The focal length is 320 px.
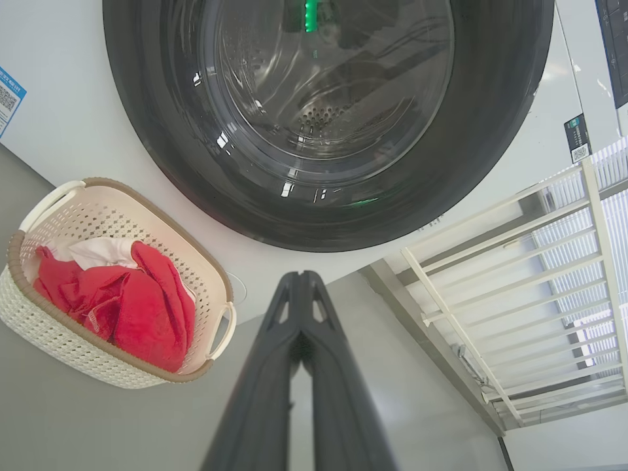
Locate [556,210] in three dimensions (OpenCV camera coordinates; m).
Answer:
(1.234, -0.126, 1.648)

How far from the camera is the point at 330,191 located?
0.481 meters

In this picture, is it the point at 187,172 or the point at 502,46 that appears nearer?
the point at 502,46

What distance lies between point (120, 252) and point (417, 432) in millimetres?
1406

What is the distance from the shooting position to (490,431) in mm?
2546

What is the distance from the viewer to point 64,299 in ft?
1.385

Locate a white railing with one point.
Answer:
(535, 275)

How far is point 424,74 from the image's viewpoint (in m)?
0.402

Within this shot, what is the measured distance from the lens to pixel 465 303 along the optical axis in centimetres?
202.8

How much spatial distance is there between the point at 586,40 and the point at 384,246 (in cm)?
36.0

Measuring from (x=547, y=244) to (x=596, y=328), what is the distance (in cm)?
89.4

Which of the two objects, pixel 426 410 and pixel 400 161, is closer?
pixel 400 161

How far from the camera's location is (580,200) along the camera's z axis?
159.5 cm

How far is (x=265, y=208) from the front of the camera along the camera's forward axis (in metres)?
0.476

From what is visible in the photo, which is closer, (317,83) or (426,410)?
(317,83)

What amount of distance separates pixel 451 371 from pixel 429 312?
1.528 feet

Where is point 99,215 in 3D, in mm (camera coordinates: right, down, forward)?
(-349, -32, 504)

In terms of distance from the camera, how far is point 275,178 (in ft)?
1.579
